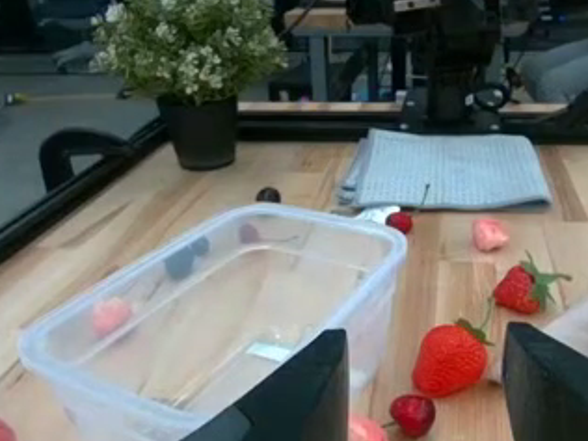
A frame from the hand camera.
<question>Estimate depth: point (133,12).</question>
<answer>Looks like 59.5 centimeters.</answer>
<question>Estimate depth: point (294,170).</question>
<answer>Looks like 67.5 centimeters.</answer>
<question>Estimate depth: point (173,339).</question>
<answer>Looks like 34.3 centimeters.</answer>
